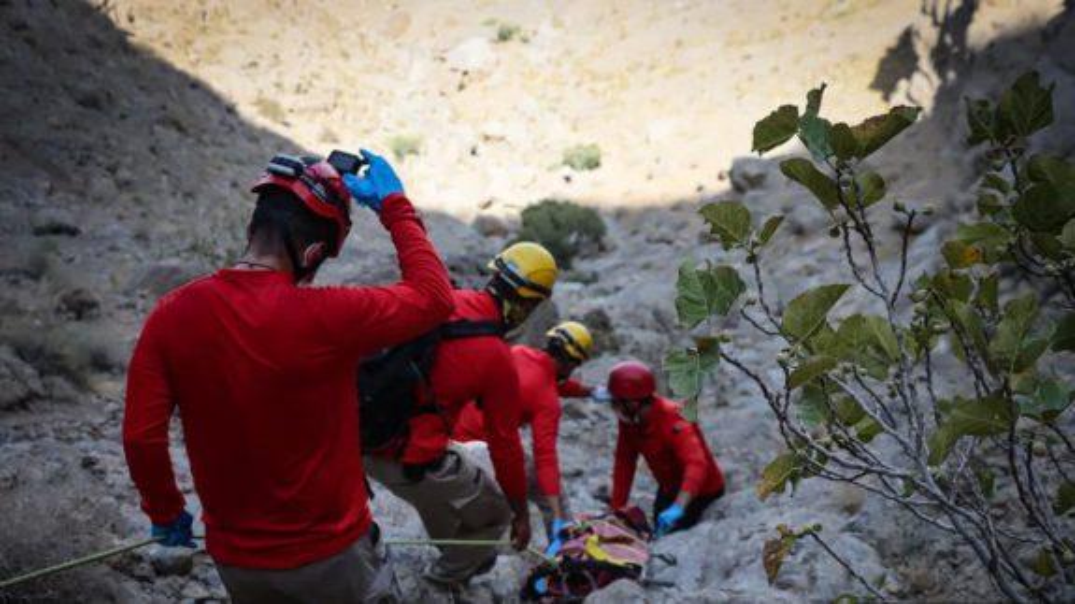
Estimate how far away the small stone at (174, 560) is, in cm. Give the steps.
Endpoints: (148, 558), (194, 562)
Actual size: about 19.4 cm
Apparent size = sqrt((194 - 148)^2 + (562 - 558)^2) = 46 px
Focal length: about 800 px
Depth = focal length * actual size / apparent size = 800 * 19.4 / 46 = 337.4 cm
